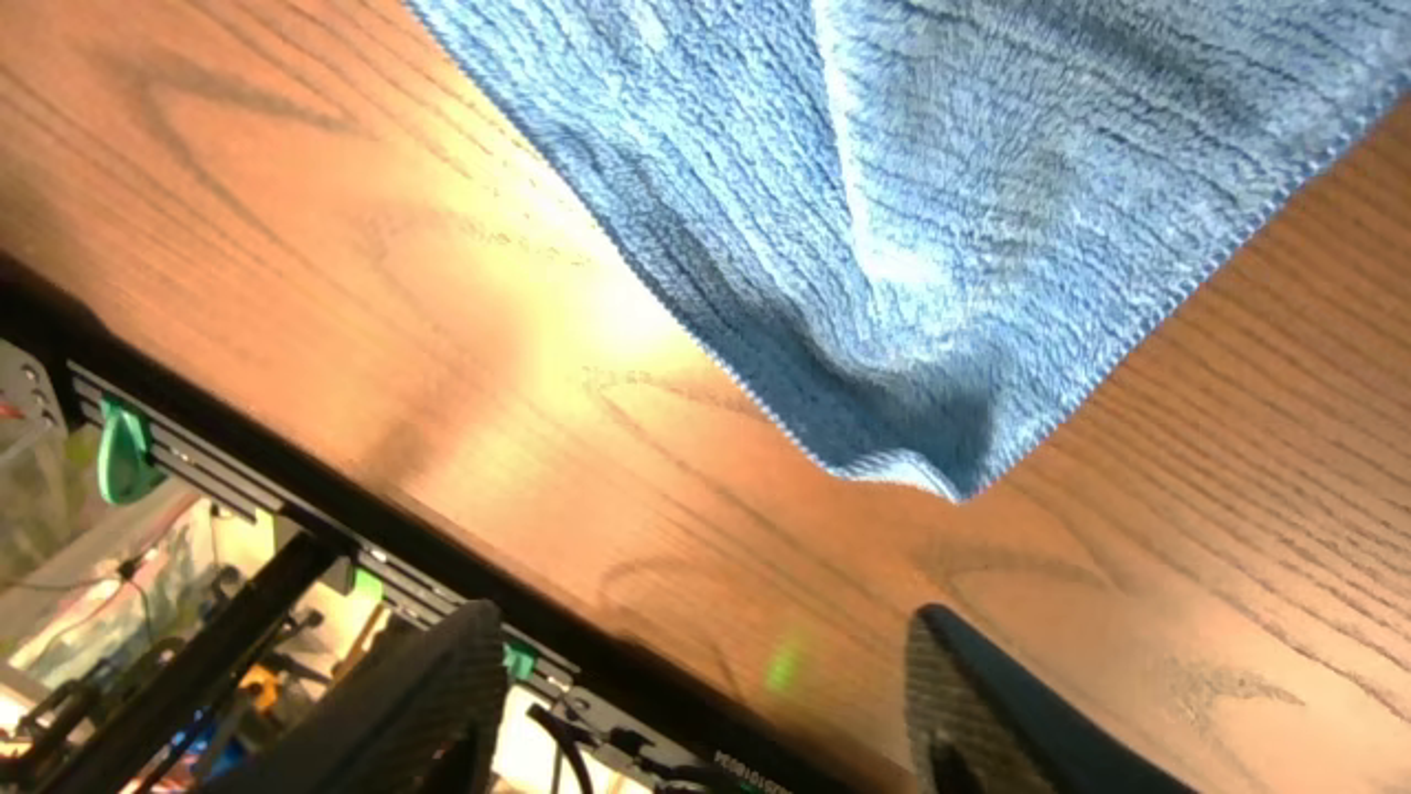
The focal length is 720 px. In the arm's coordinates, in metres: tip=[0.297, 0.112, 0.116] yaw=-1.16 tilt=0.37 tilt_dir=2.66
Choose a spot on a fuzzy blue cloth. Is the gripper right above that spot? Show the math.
Fuzzy blue cloth: pixel (918, 190)
Spot straight below the gripper: (839, 251)
Offset right in the picture ~ 0.018 m
Offset up in the picture ~ 0.021 m
Picture right, in the arm's axes = (cos(yaw), sin(yaw)) = (cos(-1.16), sin(-1.16)) = (0.399, -0.917)
Picture up, in the arm's axes = (-sin(yaw), cos(yaw)) = (0.917, 0.399)
Move = offset right * picture right + offset up * picture up = 0.018 * (0.399, -0.917) + 0.021 * (0.917, 0.399) = (0.026, -0.008) m
New position = tip + move = (0.297, 0.112) + (0.026, -0.008) = (0.323, 0.104) m
Length of the move = sqrt(0.026**2 + (-0.008)**2) = 0.027 m
Lined up (within 0.02 m)? 0.027 >= 0.02, so no
